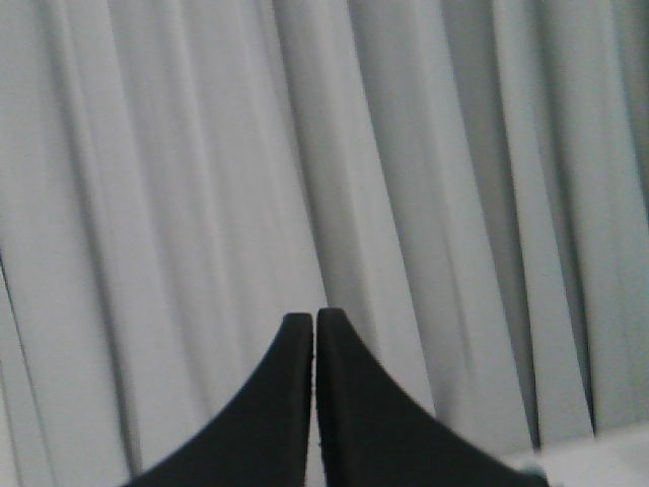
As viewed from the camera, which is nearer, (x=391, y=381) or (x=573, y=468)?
(x=391, y=381)

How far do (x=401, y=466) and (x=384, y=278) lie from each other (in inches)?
22.73

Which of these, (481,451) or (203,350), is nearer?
(481,451)

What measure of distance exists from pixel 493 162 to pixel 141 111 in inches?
17.78

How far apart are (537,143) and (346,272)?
296 mm

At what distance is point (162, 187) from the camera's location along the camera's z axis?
62.6cm

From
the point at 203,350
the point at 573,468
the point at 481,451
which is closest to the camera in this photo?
the point at 481,451

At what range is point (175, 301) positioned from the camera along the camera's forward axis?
636 mm

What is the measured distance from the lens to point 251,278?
0.64 meters

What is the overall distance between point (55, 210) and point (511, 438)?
65.3 centimetres

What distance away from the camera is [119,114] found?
0.60 metres

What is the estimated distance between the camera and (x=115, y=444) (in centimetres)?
64.2

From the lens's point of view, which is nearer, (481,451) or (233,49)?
(481,451)

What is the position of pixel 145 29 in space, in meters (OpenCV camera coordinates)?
(-0.215, -0.229, 0.602)

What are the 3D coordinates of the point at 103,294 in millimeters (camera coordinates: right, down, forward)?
(-282, 94, 639)

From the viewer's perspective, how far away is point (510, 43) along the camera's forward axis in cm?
61.5

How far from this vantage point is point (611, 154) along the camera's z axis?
0.64 metres

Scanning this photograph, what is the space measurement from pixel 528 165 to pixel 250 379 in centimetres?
61.5

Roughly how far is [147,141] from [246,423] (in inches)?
23.46

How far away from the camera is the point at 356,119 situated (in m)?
0.61

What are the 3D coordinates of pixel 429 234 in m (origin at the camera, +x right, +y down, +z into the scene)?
(0.136, 0.018, 0.647)

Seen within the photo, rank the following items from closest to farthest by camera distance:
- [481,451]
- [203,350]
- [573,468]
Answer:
1. [481,451]
2. [573,468]
3. [203,350]

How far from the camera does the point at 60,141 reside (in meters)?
0.61
